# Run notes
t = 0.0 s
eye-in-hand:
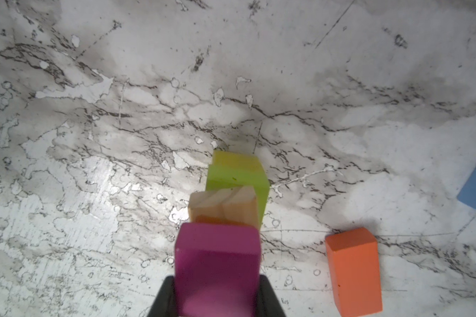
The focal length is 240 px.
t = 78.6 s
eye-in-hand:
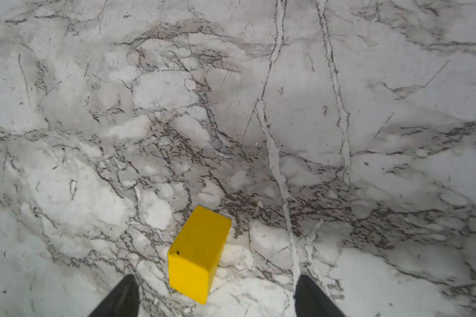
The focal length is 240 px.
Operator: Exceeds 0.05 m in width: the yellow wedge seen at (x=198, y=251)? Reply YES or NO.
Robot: NO
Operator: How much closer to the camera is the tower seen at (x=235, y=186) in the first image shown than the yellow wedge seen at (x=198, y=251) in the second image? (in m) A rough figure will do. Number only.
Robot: 0.04
